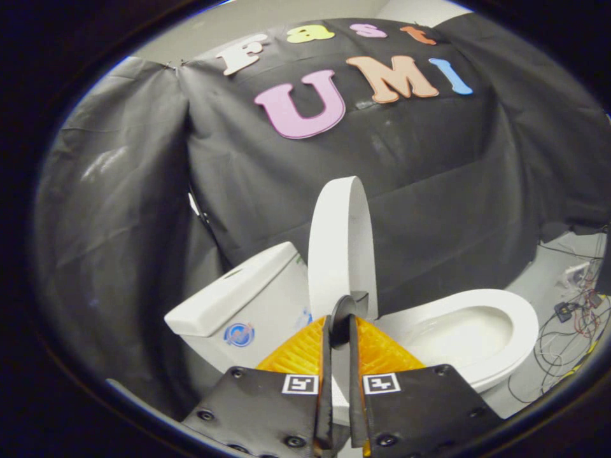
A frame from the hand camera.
Between the spot at pixel (x=368, y=161) and the spot at pixel (x=235, y=311), what's the distance?
a. 61 cm b. 131 cm
Answer:
a
Is the spot at pixel (x=234, y=264) or is the spot at pixel (x=468, y=302) the farther one from the camera?
a. the spot at pixel (x=468, y=302) b. the spot at pixel (x=234, y=264)
Answer:
b
So how far away from us is the spot at pixel (x=477, y=212) in this picture?
a. 63 cm b. 89 cm c. 179 cm d. 126 cm
Answer:
a
Length of the straight line joining the spot at pixel (x=194, y=221) and the spot at pixel (x=234, y=264)?
a. 42 cm b. 21 cm
Answer:
b
If I'm looking through this camera, how far away is the spot at pixel (x=194, y=221)?
a. 61 cm b. 36 cm
Answer:
a
How far does the spot at pixel (x=513, y=301) lie from the point of view of this shot?
a. 24 cm b. 51 cm
Answer:
a
Work out how far the spot at pixel (x=235, y=311) is from the camera's viewpoint.
a. 18 cm b. 25 cm c. 36 cm
Answer:
b
I'd like the distance from the camera to the spot at pixel (x=368, y=161).
a. 63 cm b. 136 cm c. 630 cm d. 292 cm
Answer:
a
